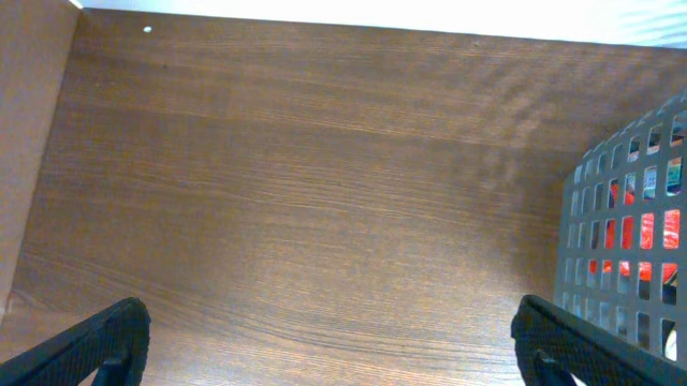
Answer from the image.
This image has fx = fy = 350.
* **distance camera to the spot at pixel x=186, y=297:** 43.3 cm
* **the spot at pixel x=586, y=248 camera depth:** 33.6 cm
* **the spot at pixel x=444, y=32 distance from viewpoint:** 46.1 cm
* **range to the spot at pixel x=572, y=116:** 43.1 cm
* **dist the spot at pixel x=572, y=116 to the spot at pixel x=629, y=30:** 11.8 cm
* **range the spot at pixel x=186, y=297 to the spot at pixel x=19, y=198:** 26.3 cm
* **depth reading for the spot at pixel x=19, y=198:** 45.6 cm
